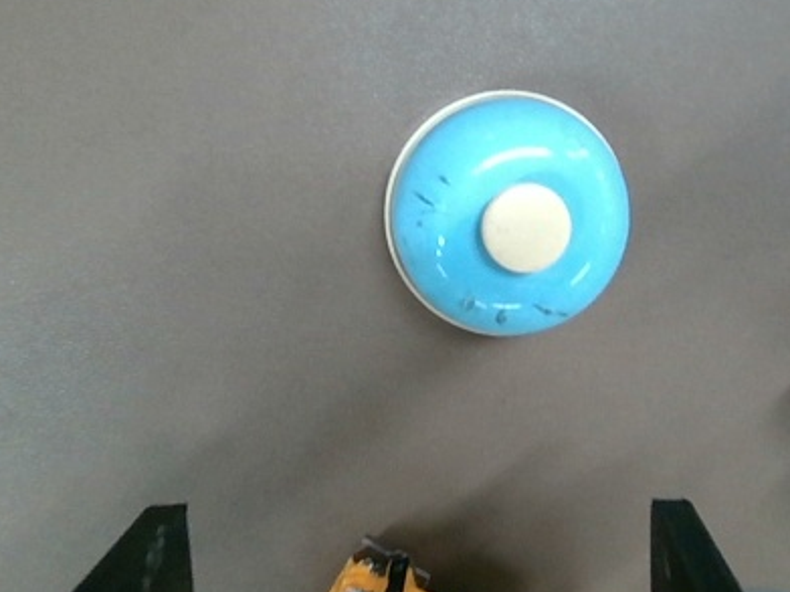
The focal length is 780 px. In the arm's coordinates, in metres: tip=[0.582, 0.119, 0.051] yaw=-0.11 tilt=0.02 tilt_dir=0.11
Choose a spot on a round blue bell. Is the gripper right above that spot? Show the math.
Round blue bell: at (508, 215)
Going straight down, the gripper lands at: (426, 421)
Gap right in the picture ~ 0.020 m
Gap up in the picture ~ 0.062 m
Picture right, in the arm's axes = (cos(yaw), sin(yaw)) = (cos(-0.11), sin(-0.11)) = (0.994, -0.110)
Picture up, in the arm's axes = (-sin(yaw), cos(yaw)) = (0.110, 0.994)
Move = gap right * picture right + gap up * picture up = 0.020 * (0.994, -0.110) + 0.062 * (0.110, 0.994) = (0.027, 0.059) m
Goal = tip + move = (0.582, 0.119) + (0.027, 0.059) = (0.609, 0.178) m
Length of the move = sqrt(0.027**2 + 0.059**2) = 0.065 m
Lined up (within 0.02 m)? 0.065 >= 0.02, so no
